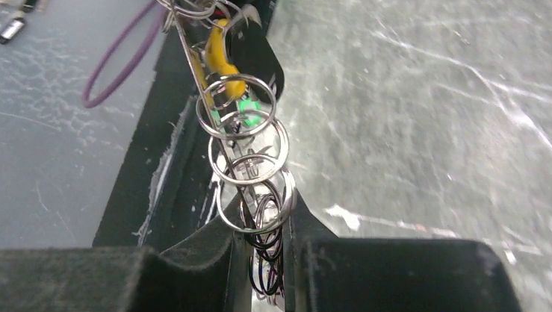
### Figure out whether the surface at (276, 29) or the surface at (440, 184) is nearer the camera.
the surface at (440, 184)

### Can you estimate how far the surface at (440, 184) is from the surface at (276, 29)? A rough figure will do. Say it as you would aloud.
ten inches

### If you measured from the camera, would the surface at (499, 231) or the surface at (341, 56) be closer?
the surface at (499, 231)

### Please verify whether the lens is less than 20 inches from the surface at (72, 160). (yes/no)
yes

### Of the surface at (156, 63) and the surface at (314, 188), which one is farther from the camera?
the surface at (156, 63)

